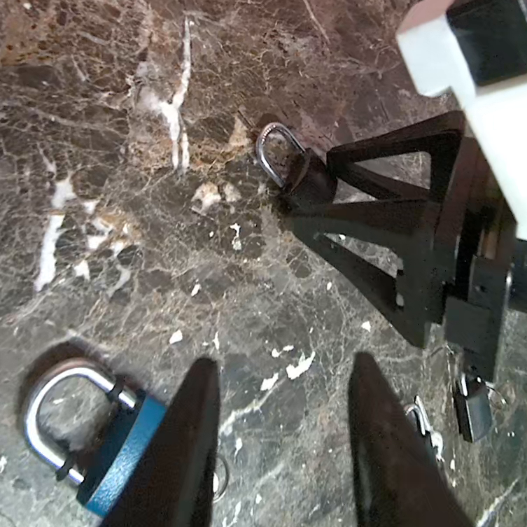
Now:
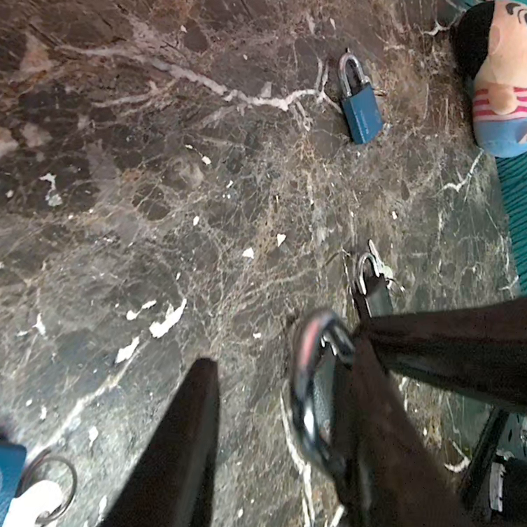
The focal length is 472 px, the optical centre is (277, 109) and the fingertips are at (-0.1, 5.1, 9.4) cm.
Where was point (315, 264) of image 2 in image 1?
[421, 353]
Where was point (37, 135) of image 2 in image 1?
[232, 193]
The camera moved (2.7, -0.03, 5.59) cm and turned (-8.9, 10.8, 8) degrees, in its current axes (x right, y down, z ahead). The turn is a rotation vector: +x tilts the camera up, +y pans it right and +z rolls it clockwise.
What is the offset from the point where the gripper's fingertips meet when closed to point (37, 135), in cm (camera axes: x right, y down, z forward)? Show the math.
In image 1: (232, 193)
Lens distortion: small
With the camera's turn undone = (232, 193) rotated by (8.9, -10.8, -8) degrees = (149, 132)
Parallax in x = 149 − 37 = 112 px
Pixels from centre = 149 − 277 = -128 px
Depth = (focal length × move right − pixels from centre × move ahead) ÷ parallax = (472 × 2.7 − (-128) × 5.59) ÷ 112 = (1274.4 − (-715.52)) ÷ 112 = 1989.92 ÷ 112 = 17.8 cm
Right of the camera = (x − centre x) × depth ÷ focal length = (37 − 277) × 17.8 ÷ 472 = -9.1 cm
Down from the camera = (y − centre y) × depth ÷ focal length = (135 − 109) × 17.8 ÷ 472 = 1.0 cm
From the fingertips = (right, down, depth) − fingertips = (-9.1, 1.0, 17.8) − (-0.1, 5.1, 9.4) = (-9.0, -4.1, 8.4) cm
Between the fingers? no
